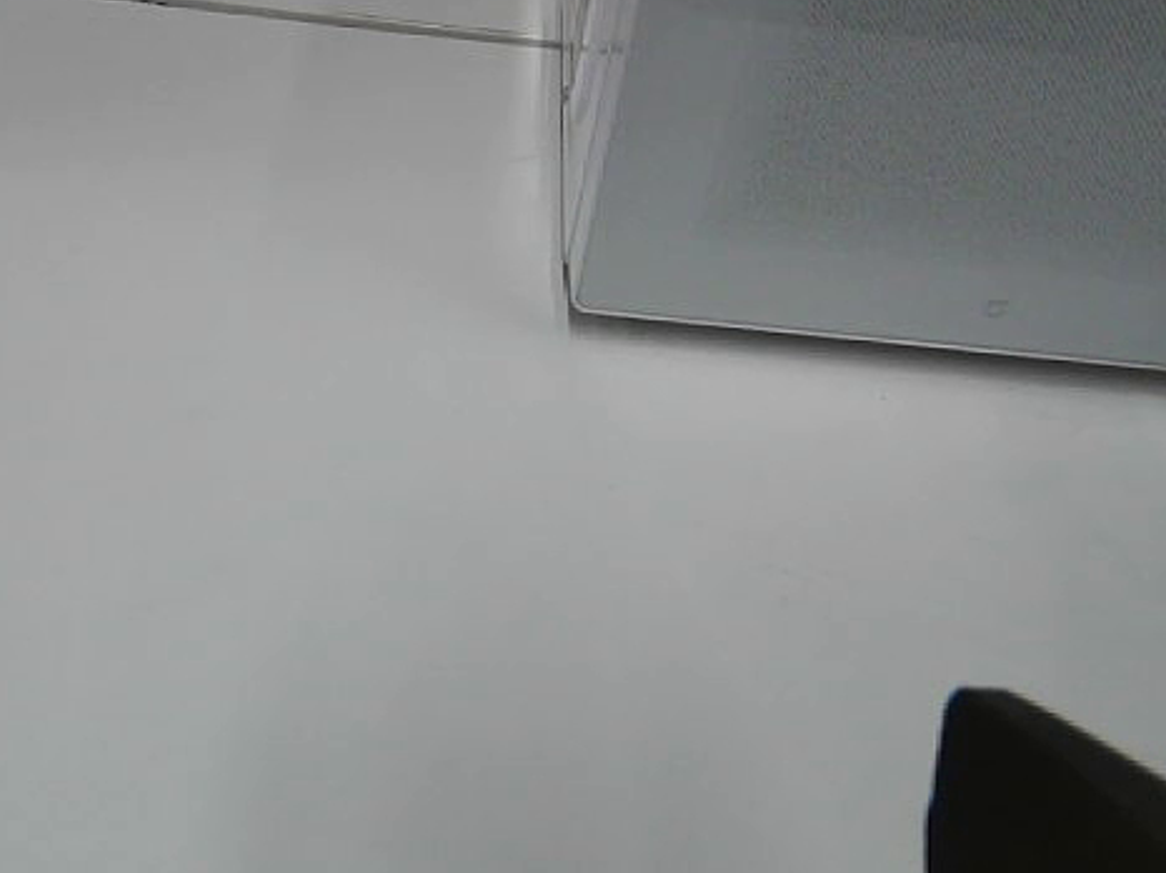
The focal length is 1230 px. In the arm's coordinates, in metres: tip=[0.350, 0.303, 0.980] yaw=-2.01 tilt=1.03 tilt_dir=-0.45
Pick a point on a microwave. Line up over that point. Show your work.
Microwave: pixel (912, 158)
Where the gripper would land: below the picture
Gap right in the picture ~ 0.179 m
Gap up in the picture ~ 0.320 m
Picture right, in the arm's axes = (cos(yaw), sin(yaw)) = (cos(-2.01), sin(-2.01)) = (-0.425, -0.905)
Picture up, in the arm's axes = (-sin(yaw), cos(yaw)) = (0.905, -0.425)
Move = gap right * picture right + gap up * picture up = 0.179 * (-0.425, -0.905) + 0.320 * (0.905, -0.425) = (0.214, -0.298) m
Target = tip + move = (0.350, 0.303) + (0.214, -0.298) = (0.564, 0.005) m
Distance to move = sqrt(0.214**2 + (-0.298)**2) = 0.367 m
Lined up before the move (within 0.02 m)? 0.367 >= 0.02, so no
